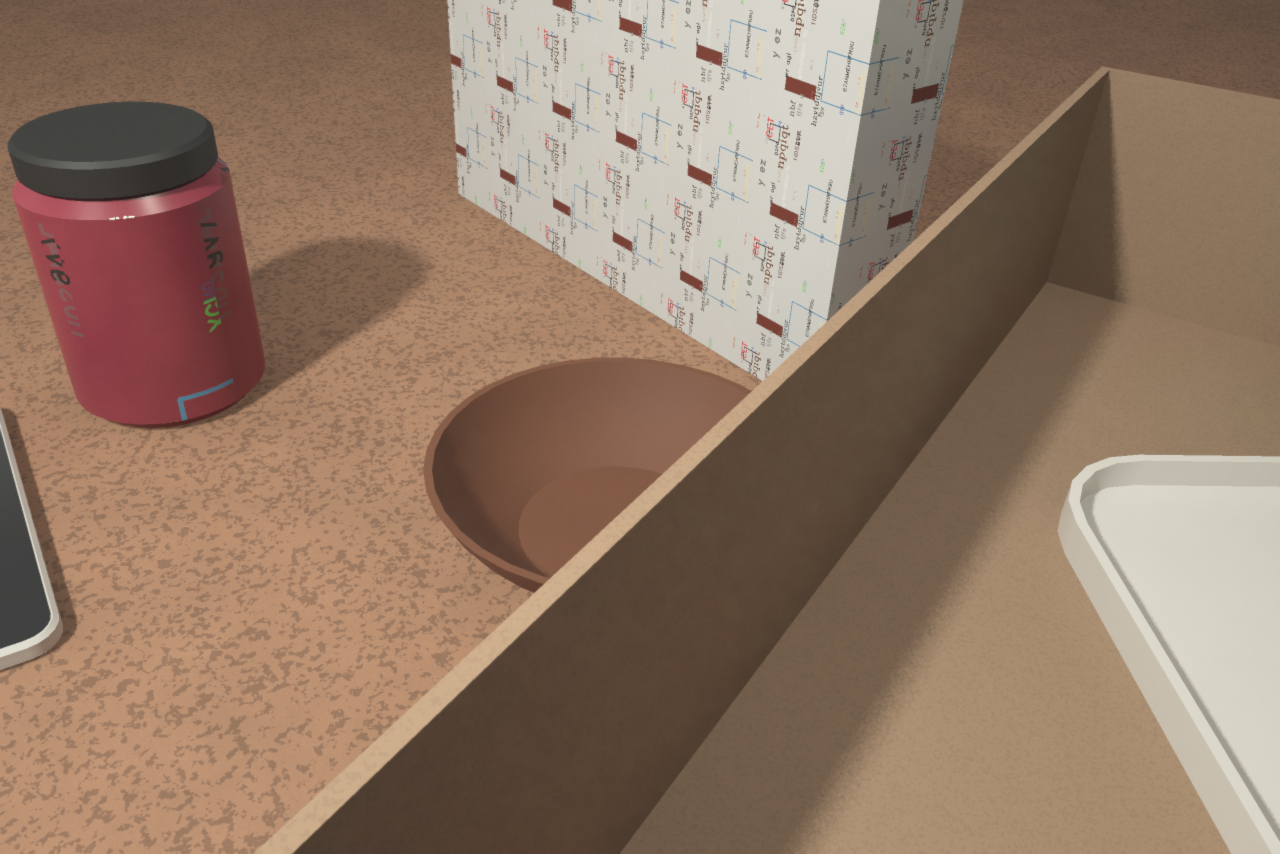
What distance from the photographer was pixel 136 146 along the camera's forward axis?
387 millimetres

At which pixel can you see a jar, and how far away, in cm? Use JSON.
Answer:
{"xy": [139, 260], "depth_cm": 39.3}

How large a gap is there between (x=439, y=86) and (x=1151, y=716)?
2.306 ft

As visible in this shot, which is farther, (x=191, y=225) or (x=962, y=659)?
(x=191, y=225)

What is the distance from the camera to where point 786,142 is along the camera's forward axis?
16.84 inches

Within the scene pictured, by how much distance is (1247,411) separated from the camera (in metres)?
0.483

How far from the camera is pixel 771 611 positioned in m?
0.330

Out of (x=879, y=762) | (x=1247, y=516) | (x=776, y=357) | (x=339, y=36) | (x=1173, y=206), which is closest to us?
(x=879, y=762)

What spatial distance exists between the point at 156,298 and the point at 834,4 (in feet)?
0.919

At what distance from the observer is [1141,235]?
0.546 metres

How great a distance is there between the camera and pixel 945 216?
14.05 inches

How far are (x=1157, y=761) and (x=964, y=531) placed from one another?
110 millimetres

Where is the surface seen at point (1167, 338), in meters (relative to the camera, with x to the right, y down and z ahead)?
(0.271, -0.046, 0.537)

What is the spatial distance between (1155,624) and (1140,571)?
0.028m

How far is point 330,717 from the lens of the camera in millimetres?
320

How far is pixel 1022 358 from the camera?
51.4 cm

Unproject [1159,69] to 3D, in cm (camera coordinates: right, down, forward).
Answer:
(48.5, -33.4, 97.5)
